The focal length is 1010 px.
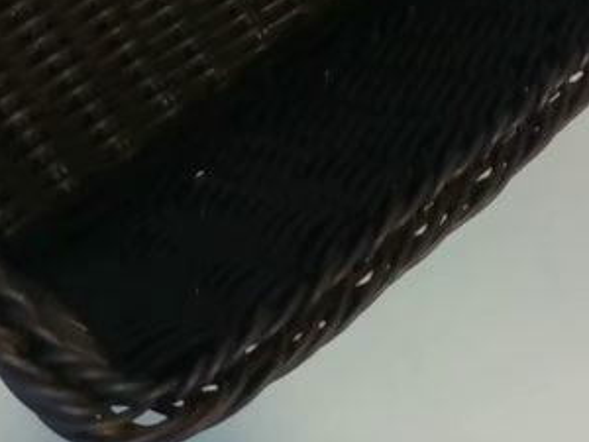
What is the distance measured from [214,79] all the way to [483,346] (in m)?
0.155

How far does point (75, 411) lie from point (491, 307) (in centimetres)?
22.6

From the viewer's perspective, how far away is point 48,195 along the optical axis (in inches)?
12.05

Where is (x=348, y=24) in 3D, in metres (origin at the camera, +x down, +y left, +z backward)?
(-0.070, -0.019, -0.363)

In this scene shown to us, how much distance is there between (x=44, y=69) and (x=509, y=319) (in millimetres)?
210

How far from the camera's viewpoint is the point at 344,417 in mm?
375

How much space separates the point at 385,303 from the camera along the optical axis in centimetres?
38.3

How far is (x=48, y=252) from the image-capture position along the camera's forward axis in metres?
0.306

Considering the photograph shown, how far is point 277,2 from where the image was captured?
0.348m

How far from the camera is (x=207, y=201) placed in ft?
1.016

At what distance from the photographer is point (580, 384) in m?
0.425

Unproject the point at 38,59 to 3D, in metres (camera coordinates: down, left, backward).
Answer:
(-0.049, 0.077, -0.304)

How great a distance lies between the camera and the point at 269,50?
0.347 metres

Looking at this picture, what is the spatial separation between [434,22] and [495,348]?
0.444ft

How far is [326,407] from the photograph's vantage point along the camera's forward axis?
1.216 feet

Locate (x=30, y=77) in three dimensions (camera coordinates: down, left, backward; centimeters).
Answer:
(-4.3, 7.9, -30.3)
